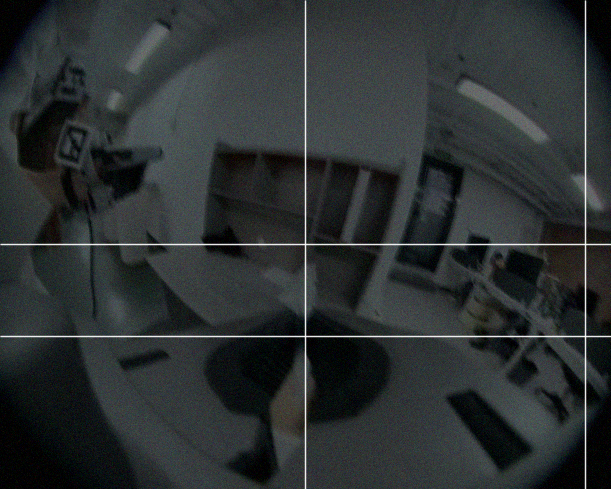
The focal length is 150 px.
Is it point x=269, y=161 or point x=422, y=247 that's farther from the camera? Point x=422, y=247.
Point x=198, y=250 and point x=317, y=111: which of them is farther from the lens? Point x=198, y=250.
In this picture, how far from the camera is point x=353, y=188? 23.5 in.
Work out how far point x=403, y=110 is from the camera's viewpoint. 17.4 in.
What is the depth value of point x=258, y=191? 25.5 in.
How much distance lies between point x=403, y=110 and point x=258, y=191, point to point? 29.8 in.
